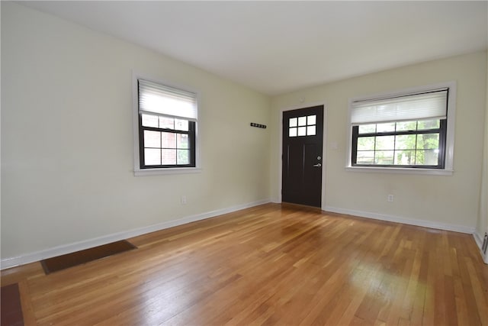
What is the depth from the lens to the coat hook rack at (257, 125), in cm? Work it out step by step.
Edge pixels: (249, 124), (266, 127)
Physical span across the line of sight: about 39.5 cm
Apparent span = sqrt((266 - 249)^2 + (127 - 124)^2) = 17 px
Focal length: about 210 px
Distance = focal length * physical span / apparent span = 210 * 39.5 / 17 = 487.9 cm
